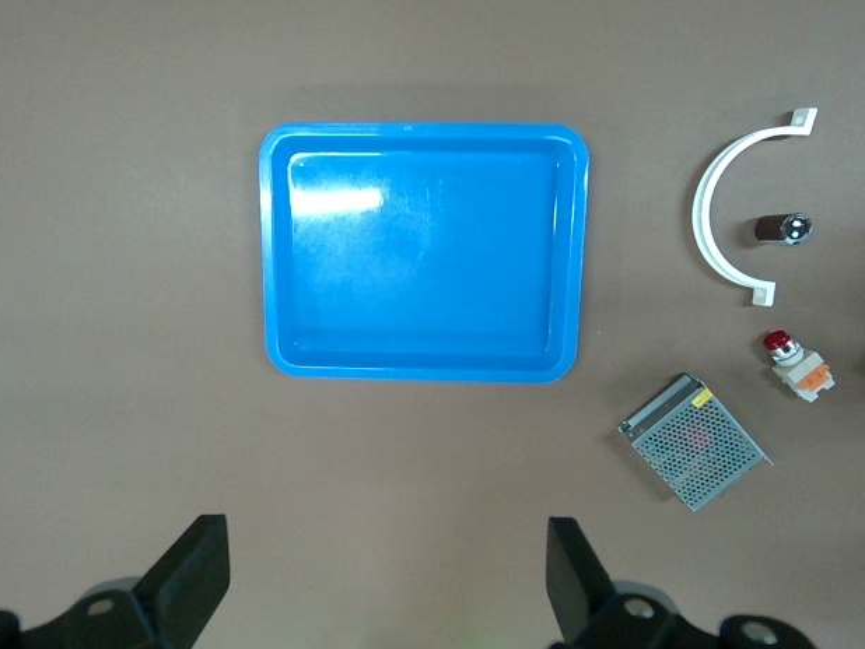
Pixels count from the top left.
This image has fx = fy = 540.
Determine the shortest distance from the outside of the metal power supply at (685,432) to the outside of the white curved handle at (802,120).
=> 9.8 cm
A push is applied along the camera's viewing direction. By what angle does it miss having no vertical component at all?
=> 81°
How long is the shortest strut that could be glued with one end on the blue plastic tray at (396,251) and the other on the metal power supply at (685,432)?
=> 9.4 cm
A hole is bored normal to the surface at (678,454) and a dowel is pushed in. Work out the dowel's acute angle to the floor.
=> 87°
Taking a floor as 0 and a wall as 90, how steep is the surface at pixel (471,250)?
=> 0°
